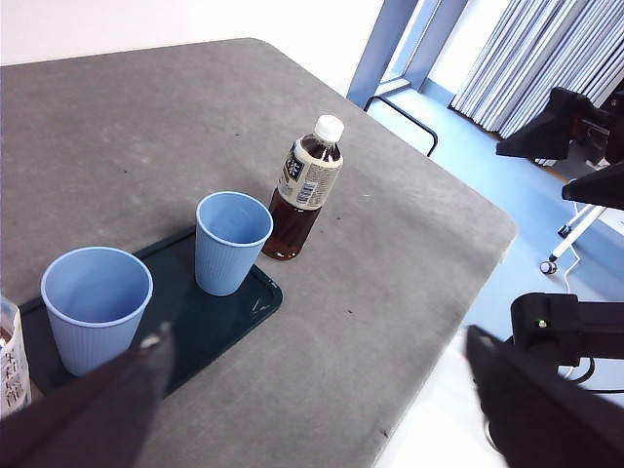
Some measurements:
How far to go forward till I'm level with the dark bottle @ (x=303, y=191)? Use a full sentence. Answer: For the fingertips to be even with the dark bottle @ (x=303, y=191), the arm must advance 42.5 centimetres.
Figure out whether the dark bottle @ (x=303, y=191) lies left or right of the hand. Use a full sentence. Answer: From the hand's current position, the dark bottle @ (x=303, y=191) is to the left.
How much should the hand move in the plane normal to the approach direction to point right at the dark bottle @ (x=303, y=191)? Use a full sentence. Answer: The alignment correction needed for the dark bottle @ (x=303, y=191) in the tool frame is 2.1 centimetres left and 7.0 centimetres down.
